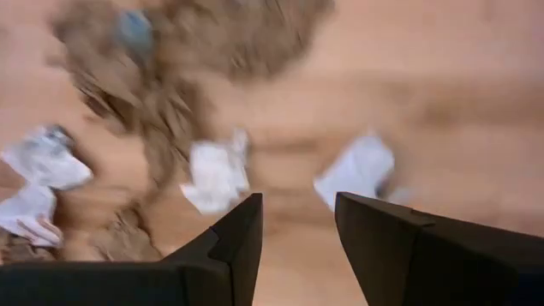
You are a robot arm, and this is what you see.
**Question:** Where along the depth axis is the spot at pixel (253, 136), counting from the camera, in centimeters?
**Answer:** 24.9 centimetres.

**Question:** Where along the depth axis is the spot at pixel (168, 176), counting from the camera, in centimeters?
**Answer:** 26.2 centimetres.

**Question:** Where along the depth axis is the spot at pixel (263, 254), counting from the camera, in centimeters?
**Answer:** 25.8 centimetres.

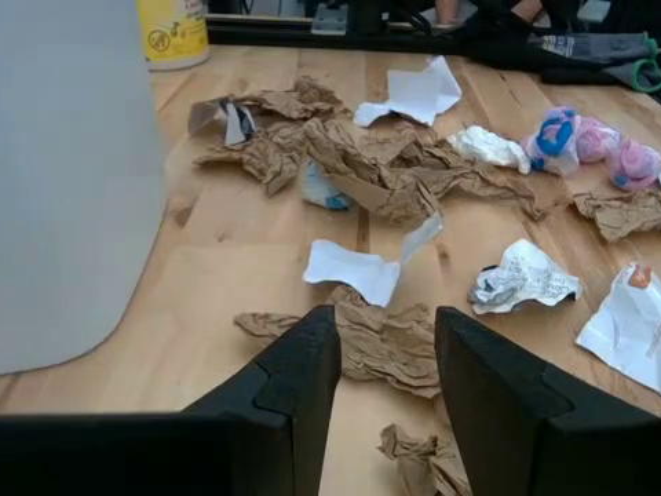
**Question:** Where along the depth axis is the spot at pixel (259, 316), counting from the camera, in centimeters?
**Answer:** 24.1 centimetres.

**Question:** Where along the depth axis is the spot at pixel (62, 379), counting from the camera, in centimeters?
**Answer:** 22.5 centimetres.

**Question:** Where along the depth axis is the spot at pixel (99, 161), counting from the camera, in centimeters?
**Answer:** 22.9 centimetres.

